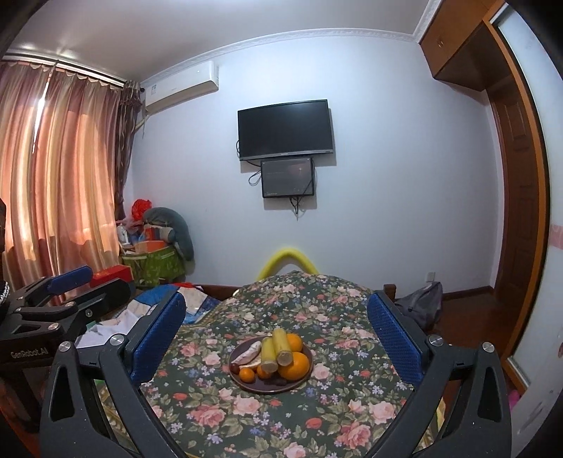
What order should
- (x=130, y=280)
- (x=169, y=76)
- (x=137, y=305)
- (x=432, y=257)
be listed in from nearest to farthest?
(x=137, y=305)
(x=130, y=280)
(x=432, y=257)
(x=169, y=76)

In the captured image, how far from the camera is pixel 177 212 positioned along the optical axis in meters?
1.91

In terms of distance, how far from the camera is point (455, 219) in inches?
54.15

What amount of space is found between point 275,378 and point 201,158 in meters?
1.81

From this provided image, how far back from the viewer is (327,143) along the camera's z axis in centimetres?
146.7

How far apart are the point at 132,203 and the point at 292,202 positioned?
1731 mm

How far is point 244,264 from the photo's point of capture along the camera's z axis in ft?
6.04

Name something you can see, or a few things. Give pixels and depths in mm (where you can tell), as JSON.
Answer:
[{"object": "floral cloth", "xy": [281, 423]}, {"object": "dark round plate", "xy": [287, 383], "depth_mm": 374}]

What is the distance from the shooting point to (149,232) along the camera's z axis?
1.67 meters

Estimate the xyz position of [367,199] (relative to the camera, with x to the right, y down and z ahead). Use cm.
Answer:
(69.8, -25.9, 153.8)

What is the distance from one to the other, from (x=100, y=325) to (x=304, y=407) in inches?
36.11

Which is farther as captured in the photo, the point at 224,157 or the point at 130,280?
the point at 224,157

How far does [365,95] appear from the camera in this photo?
138.7 centimetres

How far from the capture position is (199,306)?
1.11 metres

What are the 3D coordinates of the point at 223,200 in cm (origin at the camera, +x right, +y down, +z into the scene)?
(-42.9, -27.8, 178.9)

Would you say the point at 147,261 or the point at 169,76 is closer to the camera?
the point at 147,261

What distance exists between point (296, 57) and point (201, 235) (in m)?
1.82

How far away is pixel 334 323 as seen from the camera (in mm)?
618
